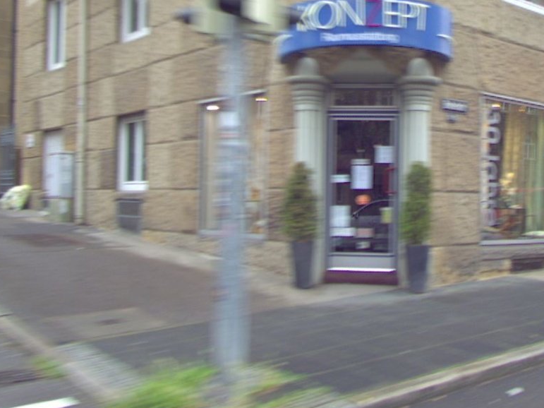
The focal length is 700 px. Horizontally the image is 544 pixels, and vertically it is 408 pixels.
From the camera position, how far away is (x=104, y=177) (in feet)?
46.4

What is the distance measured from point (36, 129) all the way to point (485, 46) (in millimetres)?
11737

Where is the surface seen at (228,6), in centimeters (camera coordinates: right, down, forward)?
(-30, -133, 489)

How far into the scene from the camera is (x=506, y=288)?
861 cm

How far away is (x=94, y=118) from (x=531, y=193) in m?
8.72

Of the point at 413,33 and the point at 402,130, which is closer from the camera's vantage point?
the point at 413,33

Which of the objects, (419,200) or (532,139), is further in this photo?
(532,139)

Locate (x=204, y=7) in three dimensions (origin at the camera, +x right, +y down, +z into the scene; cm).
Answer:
(-48, -138, 513)

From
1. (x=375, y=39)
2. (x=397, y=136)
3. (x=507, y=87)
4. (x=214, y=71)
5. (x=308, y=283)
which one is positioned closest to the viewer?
(x=375, y=39)

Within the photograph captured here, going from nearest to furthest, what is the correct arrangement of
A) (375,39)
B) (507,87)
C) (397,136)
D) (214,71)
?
(375,39) → (397,136) → (507,87) → (214,71)

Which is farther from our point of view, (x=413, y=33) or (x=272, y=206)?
(x=272, y=206)

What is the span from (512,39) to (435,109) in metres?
2.03

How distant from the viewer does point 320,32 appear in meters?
8.23

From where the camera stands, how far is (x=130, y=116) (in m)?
13.7

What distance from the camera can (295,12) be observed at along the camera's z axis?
5.13m

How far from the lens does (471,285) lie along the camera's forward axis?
8.84m

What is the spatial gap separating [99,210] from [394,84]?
7429 millimetres

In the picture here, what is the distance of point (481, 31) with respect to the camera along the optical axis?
9.50m

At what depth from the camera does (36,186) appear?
1744 cm

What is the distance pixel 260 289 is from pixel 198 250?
302cm

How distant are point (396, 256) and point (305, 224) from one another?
1.50 metres

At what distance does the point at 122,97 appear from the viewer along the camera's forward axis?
13533 millimetres

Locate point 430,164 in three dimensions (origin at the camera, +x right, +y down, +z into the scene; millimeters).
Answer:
(1951, -460, 8478)
